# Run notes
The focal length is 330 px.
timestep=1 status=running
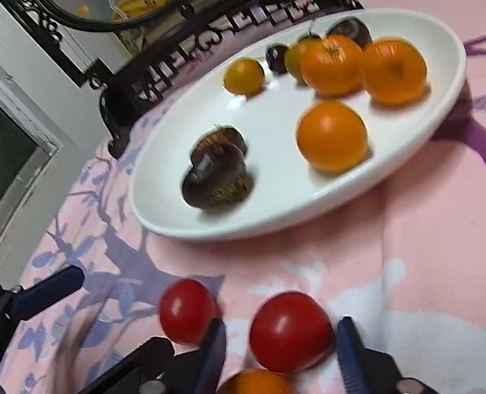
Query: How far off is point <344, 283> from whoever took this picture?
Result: Point <344, 283> sits about 13.0 centimetres away.
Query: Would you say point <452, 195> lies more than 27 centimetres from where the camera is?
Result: No.
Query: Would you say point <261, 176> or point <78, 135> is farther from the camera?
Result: Point <78, 135>, by depth.
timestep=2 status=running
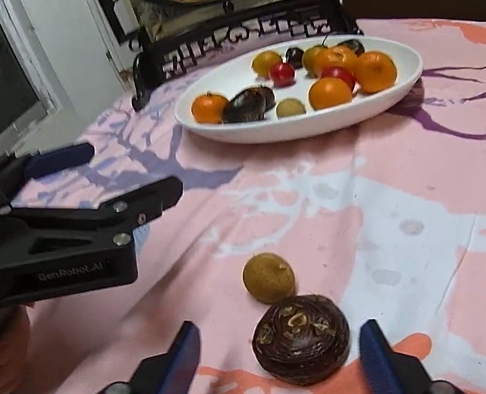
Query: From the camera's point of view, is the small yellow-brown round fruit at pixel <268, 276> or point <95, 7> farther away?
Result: point <95, 7>
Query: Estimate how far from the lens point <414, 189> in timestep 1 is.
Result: Around 13.9 centimetres.
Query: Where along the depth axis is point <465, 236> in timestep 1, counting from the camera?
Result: Close to 11.0 centimetres.
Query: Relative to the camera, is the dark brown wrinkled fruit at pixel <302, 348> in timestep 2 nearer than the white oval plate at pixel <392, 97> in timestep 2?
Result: Yes.
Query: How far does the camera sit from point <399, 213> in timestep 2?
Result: It's 17.2 centimetres away.
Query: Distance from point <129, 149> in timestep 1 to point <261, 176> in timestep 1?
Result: Somewhere around 29.7 centimetres.
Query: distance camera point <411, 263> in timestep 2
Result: 14.4 centimetres or so.
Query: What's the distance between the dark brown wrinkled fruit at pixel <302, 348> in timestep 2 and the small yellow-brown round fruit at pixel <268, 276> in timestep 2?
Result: 4.1 centimetres or so.
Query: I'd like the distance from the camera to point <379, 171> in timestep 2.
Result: About 20.2 centimetres from the camera.
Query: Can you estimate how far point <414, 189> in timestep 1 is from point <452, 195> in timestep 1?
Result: Approximately 1.9 centimetres.
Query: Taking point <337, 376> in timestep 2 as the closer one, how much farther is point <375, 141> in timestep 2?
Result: It's 11.4 centimetres farther away.
